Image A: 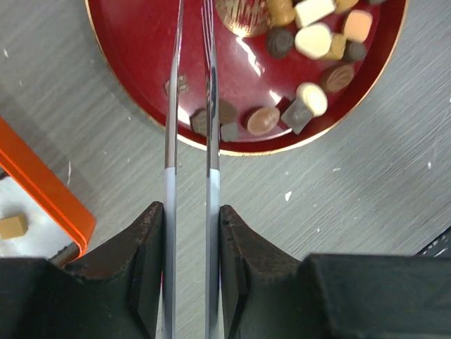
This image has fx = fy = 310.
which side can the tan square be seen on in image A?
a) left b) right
a
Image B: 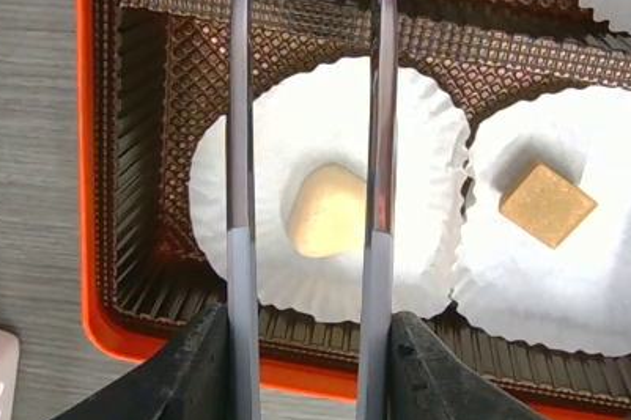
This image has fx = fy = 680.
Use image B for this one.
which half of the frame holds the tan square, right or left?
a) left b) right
b
